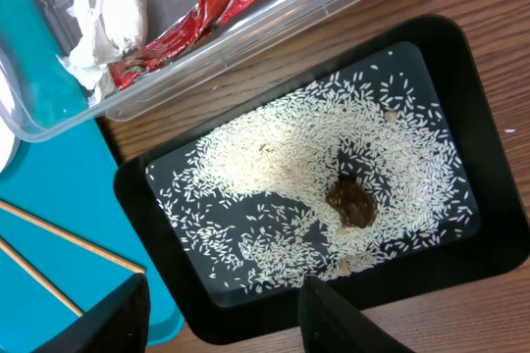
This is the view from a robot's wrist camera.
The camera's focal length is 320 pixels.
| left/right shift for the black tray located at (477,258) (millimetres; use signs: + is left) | -202 |
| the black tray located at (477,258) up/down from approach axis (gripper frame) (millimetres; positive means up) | -93 |
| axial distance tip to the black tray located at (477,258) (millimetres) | 130 |
